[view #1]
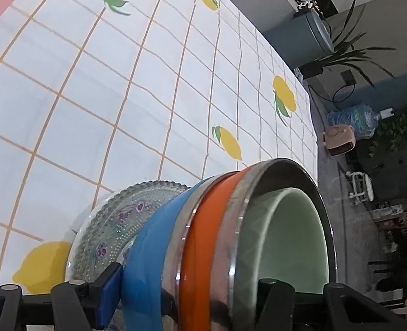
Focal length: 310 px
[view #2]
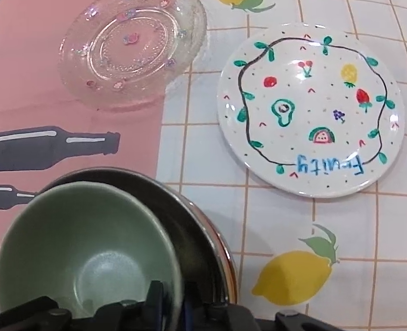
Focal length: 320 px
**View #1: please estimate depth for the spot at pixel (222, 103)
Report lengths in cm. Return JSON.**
{"estimate_cm": 34.1}

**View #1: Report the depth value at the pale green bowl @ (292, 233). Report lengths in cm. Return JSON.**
{"estimate_cm": 16.7}

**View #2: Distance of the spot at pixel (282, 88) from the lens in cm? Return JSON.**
{"estimate_cm": 24.4}

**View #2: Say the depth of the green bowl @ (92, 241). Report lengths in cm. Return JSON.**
{"estimate_cm": 15.4}

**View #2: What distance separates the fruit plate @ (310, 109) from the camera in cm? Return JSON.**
{"estimate_cm": 23.4}

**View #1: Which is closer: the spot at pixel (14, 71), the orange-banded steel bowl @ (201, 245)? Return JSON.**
{"estimate": "orange-banded steel bowl @ (201, 245)"}

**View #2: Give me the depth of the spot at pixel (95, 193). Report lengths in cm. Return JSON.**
{"estimate_cm": 13.6}

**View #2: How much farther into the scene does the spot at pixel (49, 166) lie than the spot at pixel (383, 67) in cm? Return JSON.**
{"estimate_cm": 4.7}

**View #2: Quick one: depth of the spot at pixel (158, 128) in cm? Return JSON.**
{"estimate_cm": 26.2}

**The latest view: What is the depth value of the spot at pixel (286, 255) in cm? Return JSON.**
{"estimate_cm": 21.6}

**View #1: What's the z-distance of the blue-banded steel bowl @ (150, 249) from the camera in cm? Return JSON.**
{"estimate_cm": 11.6}

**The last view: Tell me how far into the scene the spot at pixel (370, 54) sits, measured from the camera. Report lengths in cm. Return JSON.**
{"estimate_cm": 23.2}

